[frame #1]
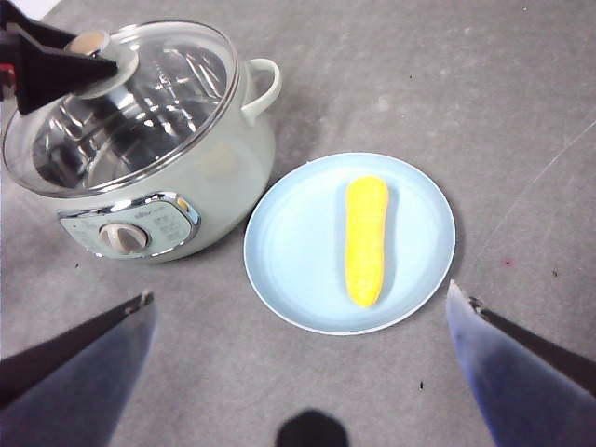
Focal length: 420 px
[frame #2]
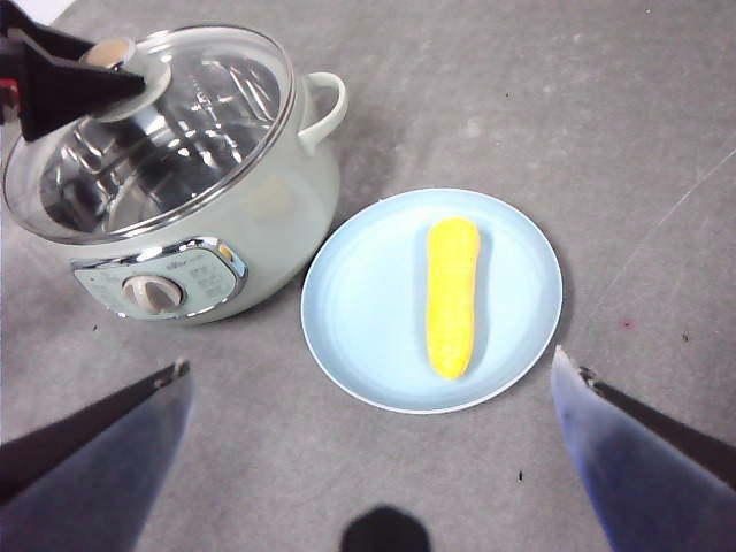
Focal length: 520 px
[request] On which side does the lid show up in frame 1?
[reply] left
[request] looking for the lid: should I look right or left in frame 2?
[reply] left
